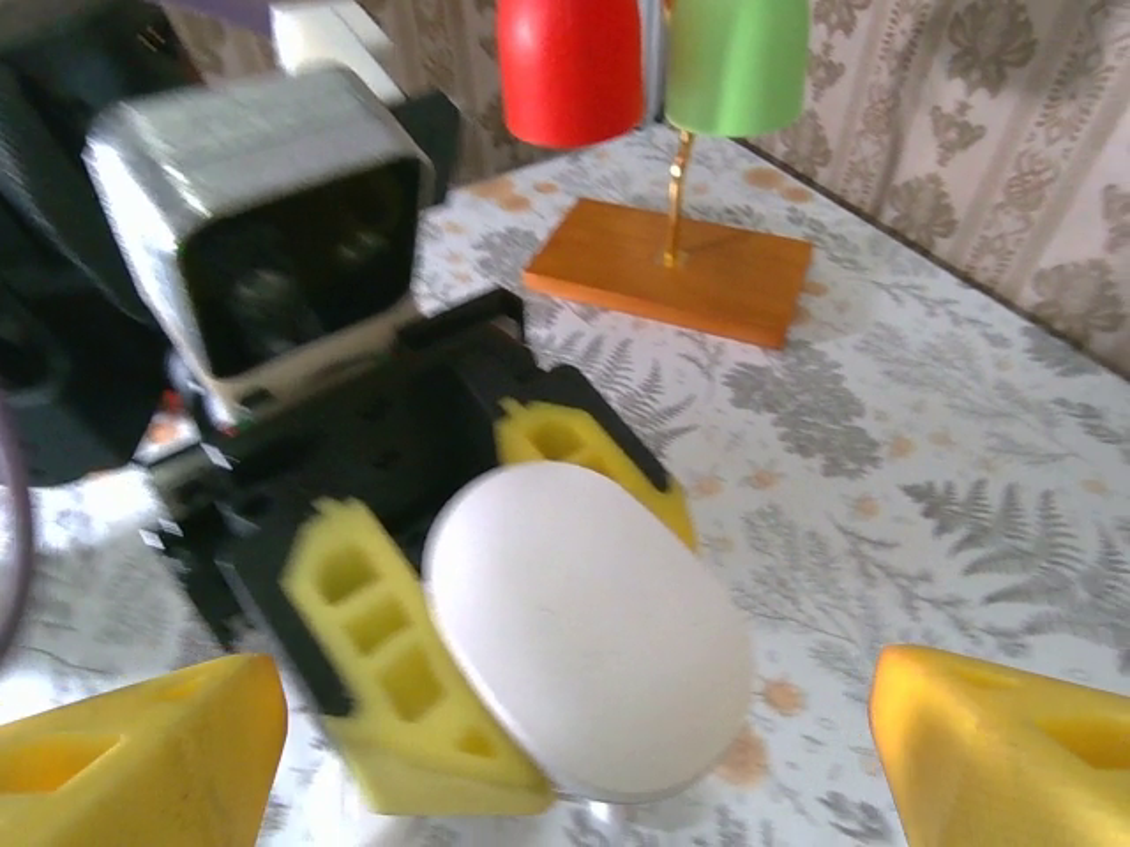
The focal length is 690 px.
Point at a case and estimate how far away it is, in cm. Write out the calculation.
Pixel: (594, 627)
Edge pixels: (465, 489), (712, 767)
Span in the image = √((712 - 465)² + (767 - 489)²) = 372 px
True span ≈ 5.8 cm
Depth = focal length · true span / span in the image = 690 · 5.8 / 372 = 10.8 cm
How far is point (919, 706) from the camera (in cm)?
8.2
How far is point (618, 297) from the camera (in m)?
0.534
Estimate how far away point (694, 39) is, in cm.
37.3
